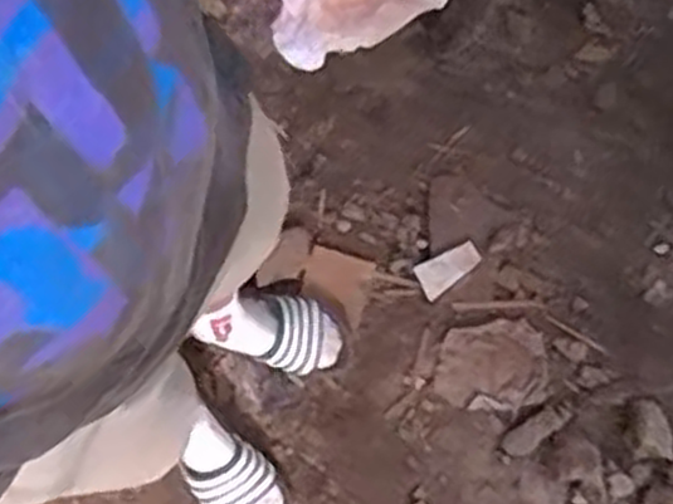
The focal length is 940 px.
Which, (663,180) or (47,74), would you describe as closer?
(47,74)

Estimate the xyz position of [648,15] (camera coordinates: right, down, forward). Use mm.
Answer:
(519, -395, 1592)

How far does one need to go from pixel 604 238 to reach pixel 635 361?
0.20 meters

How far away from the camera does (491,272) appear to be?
154.3 cm

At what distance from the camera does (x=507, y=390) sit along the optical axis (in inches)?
59.54

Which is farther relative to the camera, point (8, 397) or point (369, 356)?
point (369, 356)

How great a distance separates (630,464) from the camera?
147.2 centimetres

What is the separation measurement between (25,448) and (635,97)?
4.235 feet

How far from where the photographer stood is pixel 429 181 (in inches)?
62.24

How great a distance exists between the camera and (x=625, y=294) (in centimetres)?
153.5

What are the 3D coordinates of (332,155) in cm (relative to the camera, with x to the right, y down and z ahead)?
(-0.7, -16.3, 158.8)

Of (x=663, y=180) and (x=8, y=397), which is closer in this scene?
(x=8, y=397)

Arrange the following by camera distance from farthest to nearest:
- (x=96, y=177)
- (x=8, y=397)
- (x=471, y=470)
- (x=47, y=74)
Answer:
(x=471, y=470) → (x=8, y=397) → (x=96, y=177) → (x=47, y=74)

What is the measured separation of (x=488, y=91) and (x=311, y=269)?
0.42 meters

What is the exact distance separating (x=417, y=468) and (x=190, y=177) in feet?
3.55

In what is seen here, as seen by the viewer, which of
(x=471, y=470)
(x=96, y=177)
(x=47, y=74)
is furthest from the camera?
(x=471, y=470)

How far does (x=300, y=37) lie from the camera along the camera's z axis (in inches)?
30.86

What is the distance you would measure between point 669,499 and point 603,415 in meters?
0.15

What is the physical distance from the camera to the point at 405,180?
1.58m

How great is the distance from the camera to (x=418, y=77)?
1.62 meters

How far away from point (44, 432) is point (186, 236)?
14.8cm

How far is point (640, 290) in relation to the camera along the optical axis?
153.7 cm

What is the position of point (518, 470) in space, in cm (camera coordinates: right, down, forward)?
(28.4, 34.2, 149.0)
